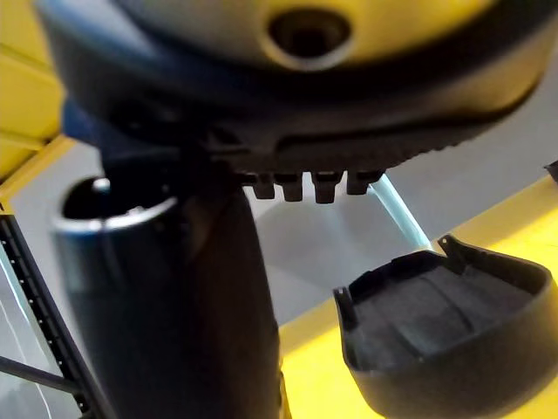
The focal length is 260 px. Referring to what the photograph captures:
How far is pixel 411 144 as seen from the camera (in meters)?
0.052

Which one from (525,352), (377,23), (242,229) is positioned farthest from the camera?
(525,352)

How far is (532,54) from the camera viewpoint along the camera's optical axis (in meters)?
0.050

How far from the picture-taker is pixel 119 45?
4.7 centimetres

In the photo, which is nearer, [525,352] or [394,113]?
[394,113]

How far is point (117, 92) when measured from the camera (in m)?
0.048

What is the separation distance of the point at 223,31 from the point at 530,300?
196mm

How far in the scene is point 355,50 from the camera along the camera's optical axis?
40mm

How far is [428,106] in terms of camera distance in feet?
0.146

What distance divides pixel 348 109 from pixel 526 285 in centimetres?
19.2

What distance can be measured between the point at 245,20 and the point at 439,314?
212 millimetres

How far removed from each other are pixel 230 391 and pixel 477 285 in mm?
203

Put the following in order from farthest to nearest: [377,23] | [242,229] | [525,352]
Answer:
[525,352], [242,229], [377,23]

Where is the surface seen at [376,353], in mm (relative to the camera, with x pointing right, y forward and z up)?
(62, 178, -94)

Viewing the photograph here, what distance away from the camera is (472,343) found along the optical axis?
11.4cm

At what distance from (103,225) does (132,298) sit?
13mm

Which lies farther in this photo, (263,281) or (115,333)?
(263,281)

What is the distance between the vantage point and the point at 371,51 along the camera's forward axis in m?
0.040

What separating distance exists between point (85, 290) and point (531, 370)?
0.548ft

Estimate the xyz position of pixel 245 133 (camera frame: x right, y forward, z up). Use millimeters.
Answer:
(-7, 49, 15)

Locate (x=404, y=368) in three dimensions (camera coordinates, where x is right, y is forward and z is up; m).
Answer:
(0.056, 0.122, -0.072)

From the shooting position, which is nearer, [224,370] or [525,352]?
[224,370]

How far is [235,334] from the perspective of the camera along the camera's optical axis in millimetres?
59
